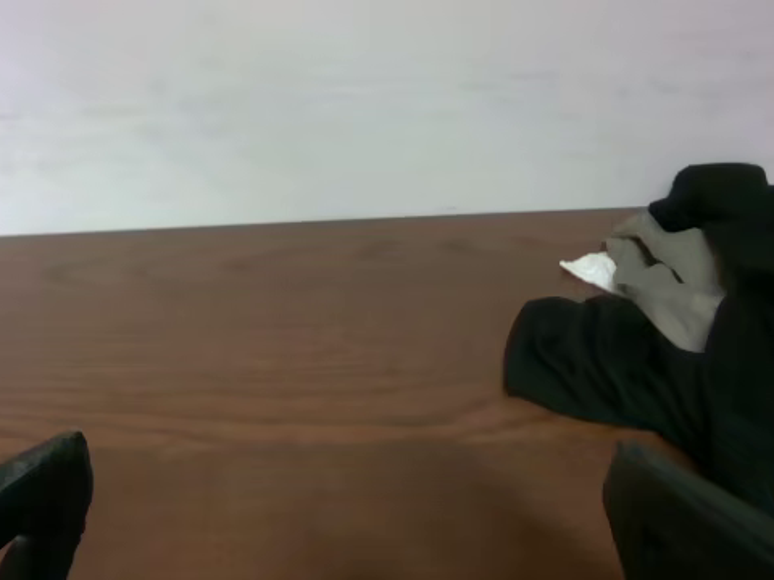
[request] Tell me the gap between the fingertips and the black shirt seen at <773, 355>.
1) 0.296m
2) 0.637m
[reply] 1)
